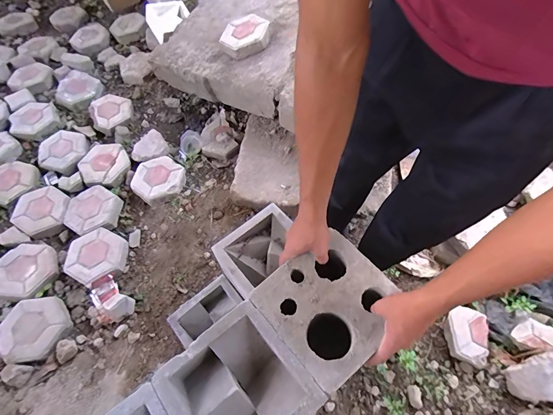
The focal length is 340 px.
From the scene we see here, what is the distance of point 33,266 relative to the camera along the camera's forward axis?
118.2 centimetres

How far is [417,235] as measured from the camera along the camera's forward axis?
0.770 metres

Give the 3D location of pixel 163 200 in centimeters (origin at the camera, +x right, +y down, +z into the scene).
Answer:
(-45.6, -2.7, 135.9)

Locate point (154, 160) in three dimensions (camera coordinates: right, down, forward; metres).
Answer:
(-0.512, -0.198, 1.415)

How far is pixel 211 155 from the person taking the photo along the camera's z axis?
1474mm

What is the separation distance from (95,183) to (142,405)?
106.9 centimetres

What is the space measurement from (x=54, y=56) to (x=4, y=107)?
1.378 ft

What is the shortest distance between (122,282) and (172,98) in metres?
0.887

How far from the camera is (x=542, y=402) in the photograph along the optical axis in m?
0.912

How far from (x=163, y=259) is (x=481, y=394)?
3.583ft

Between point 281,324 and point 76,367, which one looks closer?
point 281,324

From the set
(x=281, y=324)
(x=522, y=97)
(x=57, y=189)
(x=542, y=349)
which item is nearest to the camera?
(x=522, y=97)

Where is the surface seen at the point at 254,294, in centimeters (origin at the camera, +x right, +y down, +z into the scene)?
(-3.8, 14.9, 58.1)

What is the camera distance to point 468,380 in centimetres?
98.7

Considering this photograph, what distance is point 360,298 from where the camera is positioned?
0.562 m

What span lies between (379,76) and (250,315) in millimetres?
446

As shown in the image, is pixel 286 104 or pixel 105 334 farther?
pixel 286 104

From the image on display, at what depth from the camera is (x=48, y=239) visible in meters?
1.268

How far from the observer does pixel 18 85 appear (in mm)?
1596

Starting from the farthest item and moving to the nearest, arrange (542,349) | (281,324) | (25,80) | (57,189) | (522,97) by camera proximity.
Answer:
(25,80) → (57,189) → (542,349) → (281,324) → (522,97)

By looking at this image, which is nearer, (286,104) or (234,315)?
(234,315)

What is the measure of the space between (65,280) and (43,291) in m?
0.070

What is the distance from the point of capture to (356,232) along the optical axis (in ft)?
3.977
